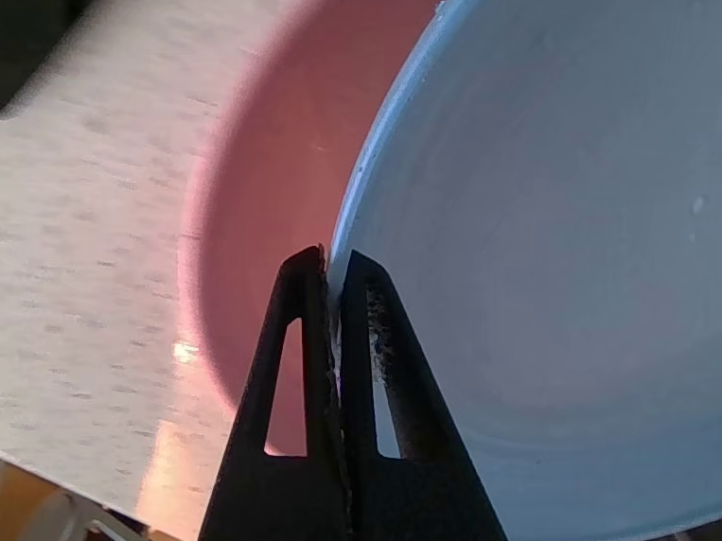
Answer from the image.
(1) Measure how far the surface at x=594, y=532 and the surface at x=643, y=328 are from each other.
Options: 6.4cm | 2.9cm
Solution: 6.4cm
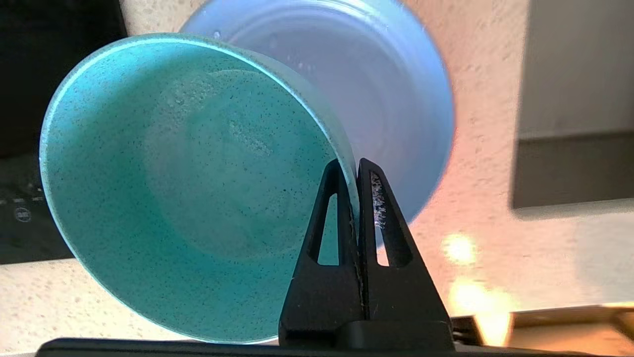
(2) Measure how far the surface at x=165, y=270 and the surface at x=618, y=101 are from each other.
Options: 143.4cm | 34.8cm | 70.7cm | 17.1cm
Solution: 34.8cm
